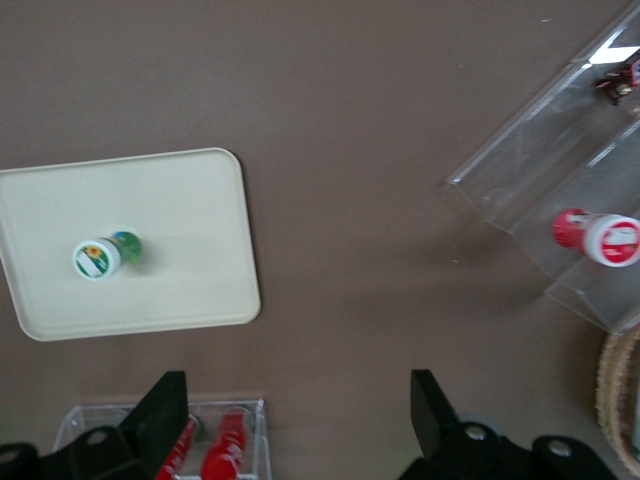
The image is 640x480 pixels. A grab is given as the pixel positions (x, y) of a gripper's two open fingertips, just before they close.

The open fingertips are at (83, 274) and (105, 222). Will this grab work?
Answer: Yes

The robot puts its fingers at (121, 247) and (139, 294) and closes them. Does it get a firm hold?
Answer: No

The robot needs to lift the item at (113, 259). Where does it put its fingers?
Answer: [[93, 230], [119, 279]]

